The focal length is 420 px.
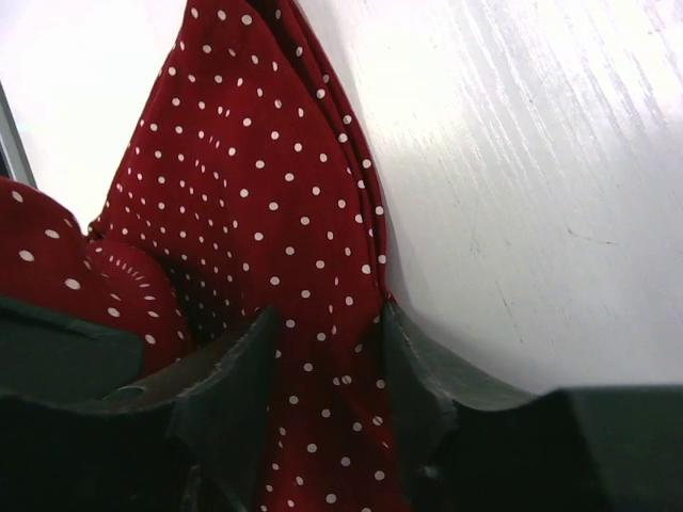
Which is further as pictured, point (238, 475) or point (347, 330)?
point (347, 330)

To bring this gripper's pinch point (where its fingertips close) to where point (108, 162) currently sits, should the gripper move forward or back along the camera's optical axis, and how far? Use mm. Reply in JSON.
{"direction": "forward", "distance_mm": 102}

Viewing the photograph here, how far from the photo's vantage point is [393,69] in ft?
0.424

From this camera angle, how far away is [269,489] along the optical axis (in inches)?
6.11

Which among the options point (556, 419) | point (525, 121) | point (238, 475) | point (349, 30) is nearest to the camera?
point (556, 419)

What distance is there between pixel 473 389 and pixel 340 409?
0.076m

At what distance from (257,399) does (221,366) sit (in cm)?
2.3

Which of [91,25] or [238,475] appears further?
[91,25]

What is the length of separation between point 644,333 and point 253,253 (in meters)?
0.114

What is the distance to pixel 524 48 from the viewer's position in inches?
4.19

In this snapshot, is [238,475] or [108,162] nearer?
[238,475]

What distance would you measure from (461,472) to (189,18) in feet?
0.533

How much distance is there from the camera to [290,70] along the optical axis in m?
0.137

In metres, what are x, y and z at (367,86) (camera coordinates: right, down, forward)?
(0.008, -0.056, 0.136)

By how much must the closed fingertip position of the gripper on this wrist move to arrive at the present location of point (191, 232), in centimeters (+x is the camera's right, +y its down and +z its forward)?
(-5.3, -3.0, 1.2)

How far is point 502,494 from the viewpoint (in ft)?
0.134

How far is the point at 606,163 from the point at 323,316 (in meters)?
0.090

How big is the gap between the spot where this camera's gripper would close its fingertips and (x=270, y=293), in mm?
22

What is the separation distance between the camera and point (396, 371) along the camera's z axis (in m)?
0.092

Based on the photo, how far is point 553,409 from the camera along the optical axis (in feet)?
0.106

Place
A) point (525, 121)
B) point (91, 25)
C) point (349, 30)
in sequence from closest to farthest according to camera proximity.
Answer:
point (525, 121), point (349, 30), point (91, 25)

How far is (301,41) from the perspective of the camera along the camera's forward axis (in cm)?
13.4

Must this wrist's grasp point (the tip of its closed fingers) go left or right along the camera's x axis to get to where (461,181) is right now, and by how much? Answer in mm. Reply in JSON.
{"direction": "right", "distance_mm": 40}

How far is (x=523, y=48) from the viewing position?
107 mm

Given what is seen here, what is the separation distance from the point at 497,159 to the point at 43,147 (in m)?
0.332

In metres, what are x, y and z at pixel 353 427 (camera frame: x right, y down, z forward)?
(0.003, 0.056, 0.139)

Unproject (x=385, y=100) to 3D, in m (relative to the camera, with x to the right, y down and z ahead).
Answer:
(0.013, -0.050, 0.133)
